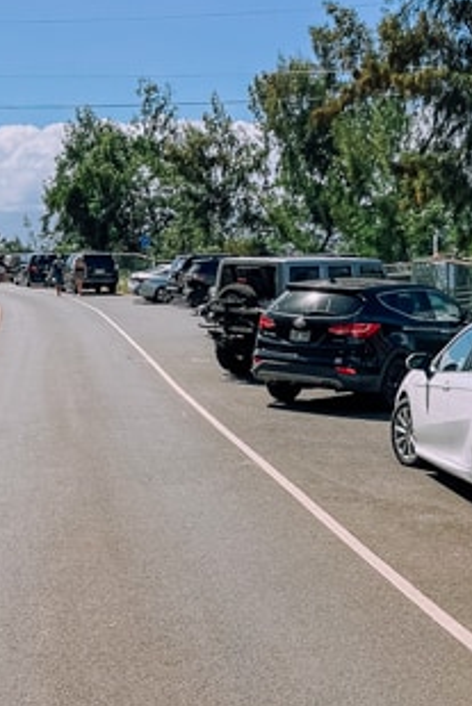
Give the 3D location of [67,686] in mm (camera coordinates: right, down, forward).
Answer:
(-751, 1488, 5981)

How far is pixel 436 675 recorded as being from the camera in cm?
614

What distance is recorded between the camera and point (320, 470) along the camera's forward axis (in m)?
12.6

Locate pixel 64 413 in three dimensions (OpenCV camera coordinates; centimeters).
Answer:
(-219, 77, 1719)

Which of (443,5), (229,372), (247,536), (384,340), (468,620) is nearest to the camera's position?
(468,620)

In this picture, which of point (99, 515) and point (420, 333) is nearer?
point (99, 515)

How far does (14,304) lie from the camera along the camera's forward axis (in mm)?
52784

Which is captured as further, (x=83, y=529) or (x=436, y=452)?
(x=436, y=452)

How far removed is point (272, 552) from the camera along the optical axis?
8838 mm

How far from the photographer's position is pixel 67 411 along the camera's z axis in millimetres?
17451

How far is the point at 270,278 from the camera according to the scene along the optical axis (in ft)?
72.1

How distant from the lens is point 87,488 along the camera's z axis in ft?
37.3

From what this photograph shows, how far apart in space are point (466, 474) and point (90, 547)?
3.31 meters

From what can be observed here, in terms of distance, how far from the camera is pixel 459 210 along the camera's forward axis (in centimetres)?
3785

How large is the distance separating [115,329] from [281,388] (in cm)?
1864

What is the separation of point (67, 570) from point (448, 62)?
99.7 ft

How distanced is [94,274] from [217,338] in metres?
38.9

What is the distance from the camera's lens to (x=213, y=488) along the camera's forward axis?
11.4 metres

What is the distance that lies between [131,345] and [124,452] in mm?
17204

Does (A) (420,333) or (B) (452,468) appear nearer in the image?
(B) (452,468)

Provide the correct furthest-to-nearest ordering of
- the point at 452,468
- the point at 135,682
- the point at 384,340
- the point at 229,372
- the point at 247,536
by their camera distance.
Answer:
the point at 229,372 → the point at 384,340 → the point at 452,468 → the point at 247,536 → the point at 135,682

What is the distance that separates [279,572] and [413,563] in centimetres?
91

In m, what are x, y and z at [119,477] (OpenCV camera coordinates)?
(-1.04, 1.11, 12.01)
